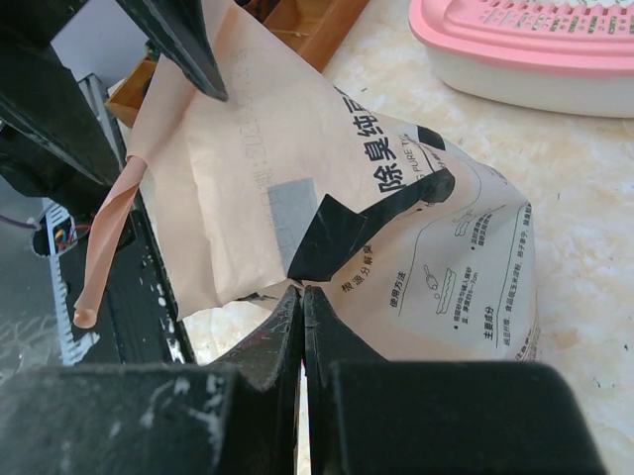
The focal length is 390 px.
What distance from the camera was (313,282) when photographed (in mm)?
144

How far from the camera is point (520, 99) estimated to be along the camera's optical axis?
37.3 cm

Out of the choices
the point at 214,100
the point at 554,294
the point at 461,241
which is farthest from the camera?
the point at 554,294

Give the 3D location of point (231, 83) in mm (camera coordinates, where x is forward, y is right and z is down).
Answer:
(160, -35, -65)

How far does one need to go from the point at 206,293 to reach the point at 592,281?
30.3 cm

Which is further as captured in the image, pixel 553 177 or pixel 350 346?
pixel 553 177

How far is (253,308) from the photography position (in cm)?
37.8

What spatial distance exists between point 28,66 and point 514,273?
0.799 feet

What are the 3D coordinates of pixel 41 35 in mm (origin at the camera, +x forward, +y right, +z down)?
(176, -126, -94)

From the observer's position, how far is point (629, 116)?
1.119 feet

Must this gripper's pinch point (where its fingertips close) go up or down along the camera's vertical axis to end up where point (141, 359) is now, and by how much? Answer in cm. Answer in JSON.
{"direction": "down", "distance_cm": 9.9}

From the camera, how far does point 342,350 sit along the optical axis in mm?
85

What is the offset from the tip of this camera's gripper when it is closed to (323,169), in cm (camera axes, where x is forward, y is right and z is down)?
(0.1, 0.6, -4.7)

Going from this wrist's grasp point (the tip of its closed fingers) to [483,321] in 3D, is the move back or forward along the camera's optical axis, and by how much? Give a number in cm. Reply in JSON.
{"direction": "forward", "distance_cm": 3.8}

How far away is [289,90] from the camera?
16.1 centimetres

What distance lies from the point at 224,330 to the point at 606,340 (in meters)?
0.32

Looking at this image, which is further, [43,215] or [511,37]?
[43,215]

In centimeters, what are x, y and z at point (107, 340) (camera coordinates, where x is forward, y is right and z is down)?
(40.5, -22.0, 10.5)

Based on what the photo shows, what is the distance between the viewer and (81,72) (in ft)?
2.23

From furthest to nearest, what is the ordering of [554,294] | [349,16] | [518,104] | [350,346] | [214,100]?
[349,16] → [518,104] → [554,294] → [214,100] → [350,346]

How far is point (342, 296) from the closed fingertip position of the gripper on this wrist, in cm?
1.7

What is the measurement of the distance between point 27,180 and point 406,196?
0.43 metres

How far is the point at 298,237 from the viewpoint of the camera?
0.463 feet

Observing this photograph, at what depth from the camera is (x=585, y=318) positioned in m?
0.29

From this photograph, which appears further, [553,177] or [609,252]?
[553,177]

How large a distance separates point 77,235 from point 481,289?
0.49m

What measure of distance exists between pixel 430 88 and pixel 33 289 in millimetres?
533
